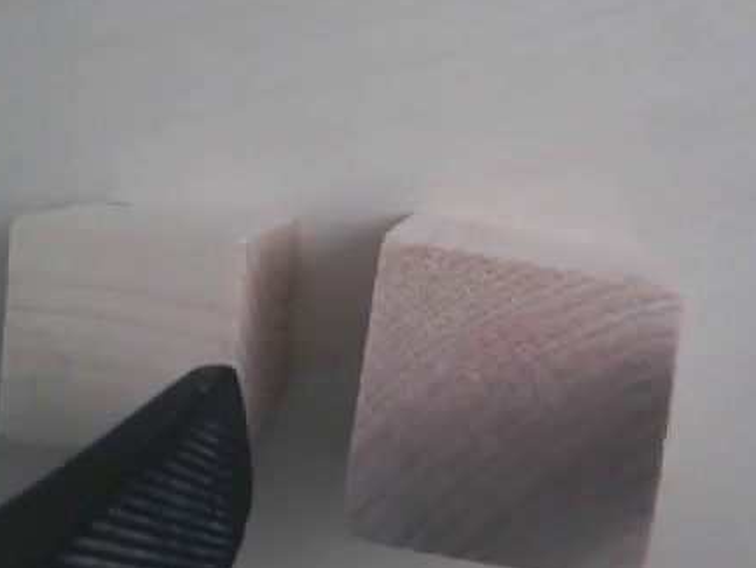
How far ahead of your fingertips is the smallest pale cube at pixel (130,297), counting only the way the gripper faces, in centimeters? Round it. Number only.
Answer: 3
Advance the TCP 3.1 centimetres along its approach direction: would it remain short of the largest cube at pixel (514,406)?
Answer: Nope.
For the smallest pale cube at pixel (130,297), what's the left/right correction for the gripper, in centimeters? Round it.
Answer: 7 to the left
